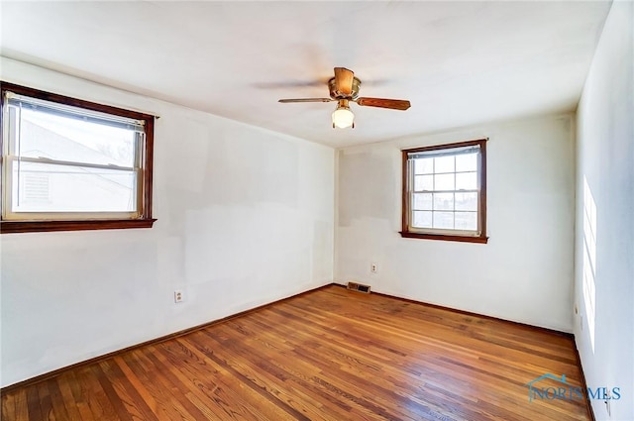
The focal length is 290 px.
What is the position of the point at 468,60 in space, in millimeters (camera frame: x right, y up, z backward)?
(1028, 1018, -1940)

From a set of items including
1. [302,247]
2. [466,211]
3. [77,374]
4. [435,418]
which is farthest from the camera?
[302,247]

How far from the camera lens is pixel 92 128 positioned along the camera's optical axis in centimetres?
241

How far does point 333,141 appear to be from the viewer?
4301 mm

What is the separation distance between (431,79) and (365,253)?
9.28ft

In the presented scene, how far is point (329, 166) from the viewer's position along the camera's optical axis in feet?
15.6

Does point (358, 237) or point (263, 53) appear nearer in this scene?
point (263, 53)

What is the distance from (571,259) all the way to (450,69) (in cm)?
240

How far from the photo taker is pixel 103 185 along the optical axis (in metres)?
2.46

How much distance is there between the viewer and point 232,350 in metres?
2.60

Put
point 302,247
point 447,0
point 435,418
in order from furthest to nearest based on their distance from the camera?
1. point 302,247
2. point 435,418
3. point 447,0

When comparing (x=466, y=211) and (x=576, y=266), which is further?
(x=466, y=211)

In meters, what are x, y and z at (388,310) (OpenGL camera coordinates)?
(0.92, -1.28, -3.66)

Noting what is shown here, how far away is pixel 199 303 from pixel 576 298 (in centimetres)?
376

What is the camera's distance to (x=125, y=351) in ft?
8.25

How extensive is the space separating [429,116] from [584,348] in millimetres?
2414

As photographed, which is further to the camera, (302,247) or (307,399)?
(302,247)

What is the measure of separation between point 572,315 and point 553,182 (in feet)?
4.51

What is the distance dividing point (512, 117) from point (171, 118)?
3591 mm

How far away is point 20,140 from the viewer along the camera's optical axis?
206 centimetres

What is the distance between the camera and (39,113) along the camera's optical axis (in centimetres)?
215

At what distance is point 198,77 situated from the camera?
225 centimetres

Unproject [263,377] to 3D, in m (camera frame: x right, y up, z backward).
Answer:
(-0.41, -1.28, -2.18)
